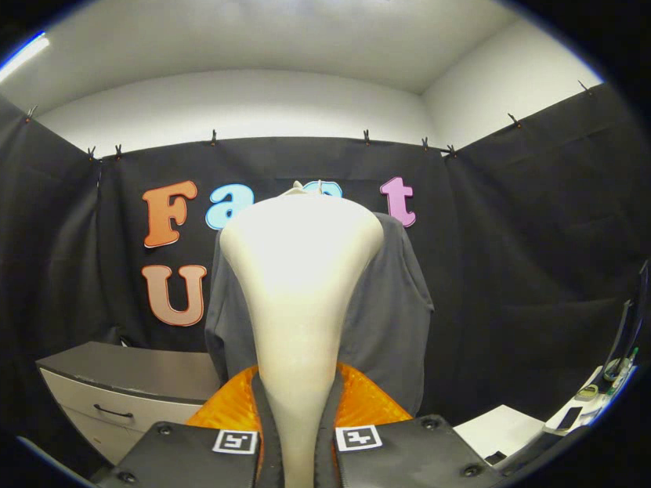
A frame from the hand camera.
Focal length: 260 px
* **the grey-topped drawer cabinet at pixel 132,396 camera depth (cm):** 33.1
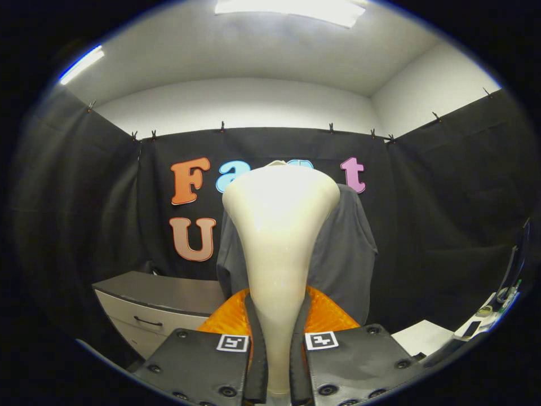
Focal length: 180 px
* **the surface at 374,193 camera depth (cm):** 124.3
